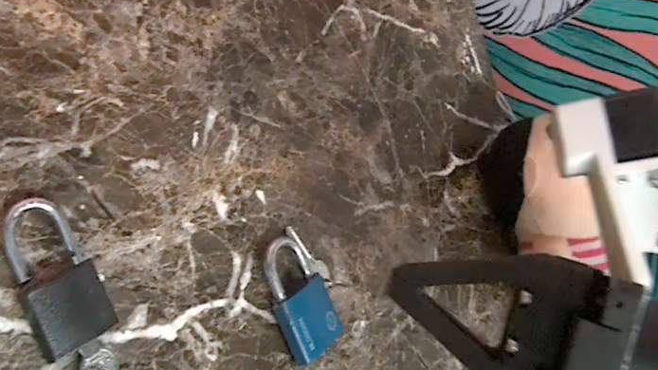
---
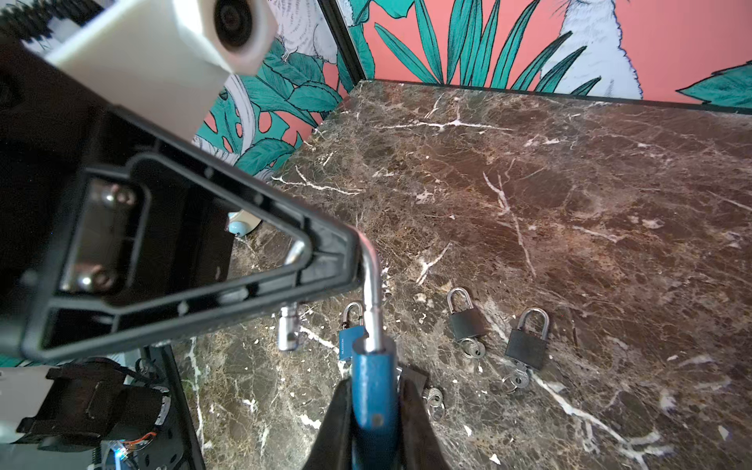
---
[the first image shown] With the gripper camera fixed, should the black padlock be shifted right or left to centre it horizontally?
Right.
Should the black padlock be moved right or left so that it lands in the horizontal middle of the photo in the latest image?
Left.
